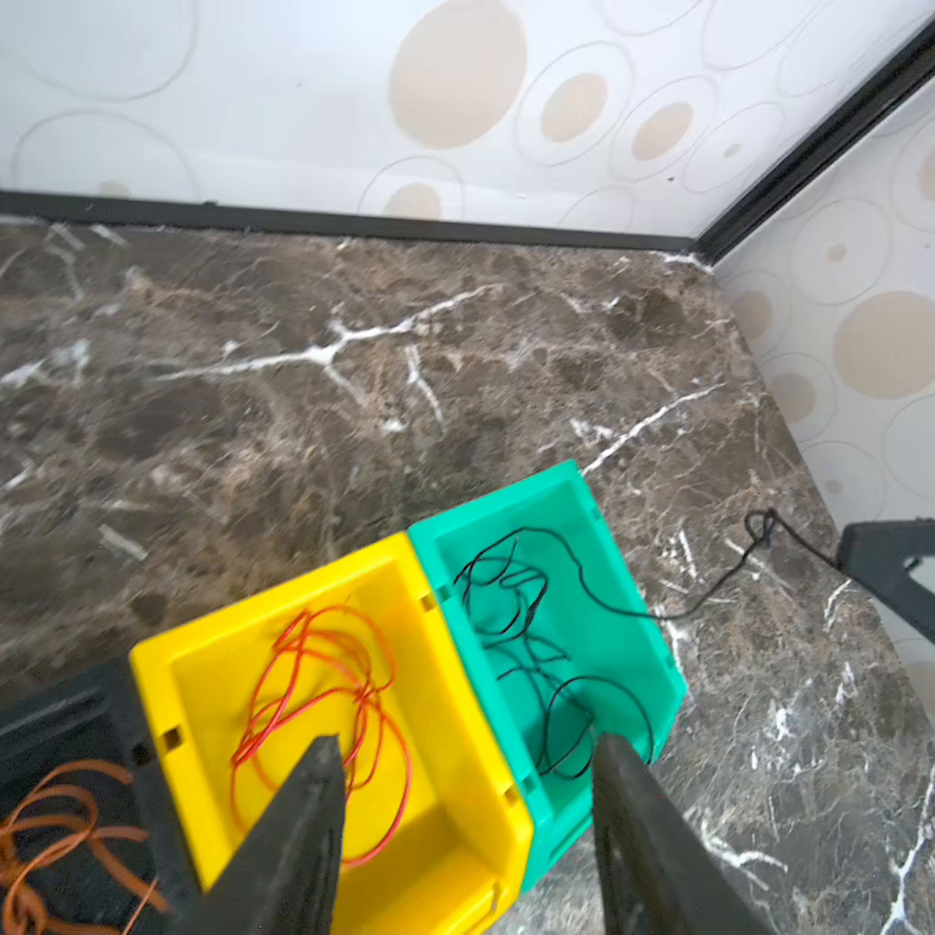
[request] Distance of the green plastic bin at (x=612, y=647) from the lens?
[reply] Roughly 32.6 cm.
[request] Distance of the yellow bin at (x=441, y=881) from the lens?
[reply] Roughly 26.5 cm.
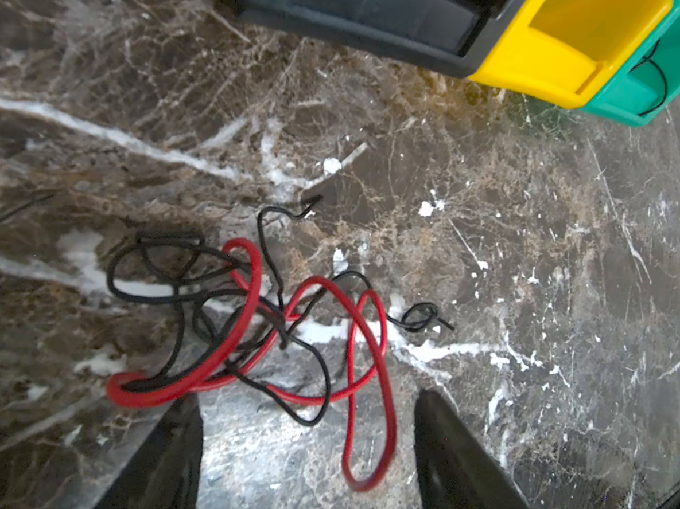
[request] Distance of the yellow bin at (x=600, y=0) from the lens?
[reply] Roughly 23.3 cm.
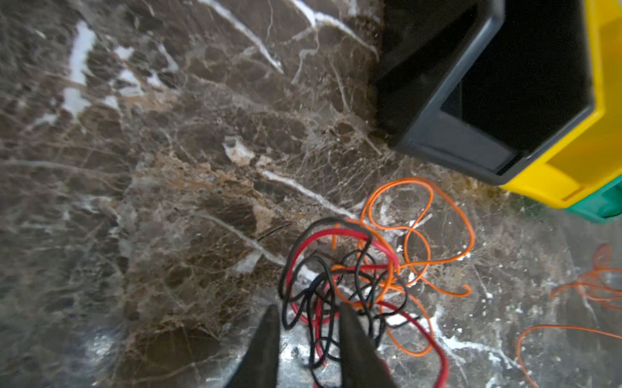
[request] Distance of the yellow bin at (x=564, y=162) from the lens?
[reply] Roughly 22.4 cm.
